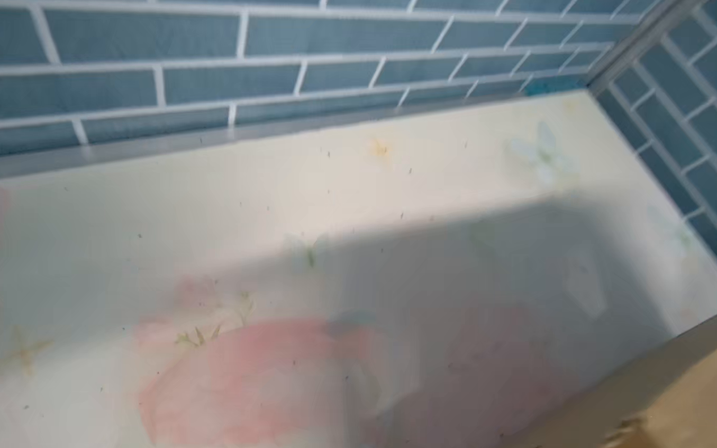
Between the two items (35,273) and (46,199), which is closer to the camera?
(35,273)

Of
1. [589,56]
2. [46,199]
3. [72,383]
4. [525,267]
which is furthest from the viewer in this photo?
[589,56]

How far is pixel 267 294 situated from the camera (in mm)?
265

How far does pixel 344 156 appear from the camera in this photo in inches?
14.33

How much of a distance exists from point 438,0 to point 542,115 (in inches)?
10.89

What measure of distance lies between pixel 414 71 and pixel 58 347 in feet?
1.347

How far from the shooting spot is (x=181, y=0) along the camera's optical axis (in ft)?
0.793

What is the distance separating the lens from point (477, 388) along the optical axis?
0.298 m

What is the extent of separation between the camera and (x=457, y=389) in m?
0.291

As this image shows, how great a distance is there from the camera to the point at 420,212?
36.9 cm

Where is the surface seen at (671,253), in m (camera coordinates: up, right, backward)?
(-0.042, 0.423, -0.522)

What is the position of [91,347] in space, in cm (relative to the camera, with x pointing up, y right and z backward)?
(-7.2, -16.8, -20.3)

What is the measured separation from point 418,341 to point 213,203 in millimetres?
201

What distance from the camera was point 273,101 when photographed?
14.15 inches

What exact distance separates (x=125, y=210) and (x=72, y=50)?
0.100m

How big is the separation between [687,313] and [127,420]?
0.611 meters

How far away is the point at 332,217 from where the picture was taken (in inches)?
12.71

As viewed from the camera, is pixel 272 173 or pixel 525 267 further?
pixel 525 267

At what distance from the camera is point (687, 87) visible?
2.020 feet

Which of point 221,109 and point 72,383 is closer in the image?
point 72,383

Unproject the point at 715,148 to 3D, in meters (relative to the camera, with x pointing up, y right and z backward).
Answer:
(0.101, 0.531, -0.599)

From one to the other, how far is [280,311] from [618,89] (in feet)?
2.344

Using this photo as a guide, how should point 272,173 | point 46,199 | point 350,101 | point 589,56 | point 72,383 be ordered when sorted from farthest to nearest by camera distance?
point 589,56 > point 350,101 > point 272,173 > point 46,199 > point 72,383
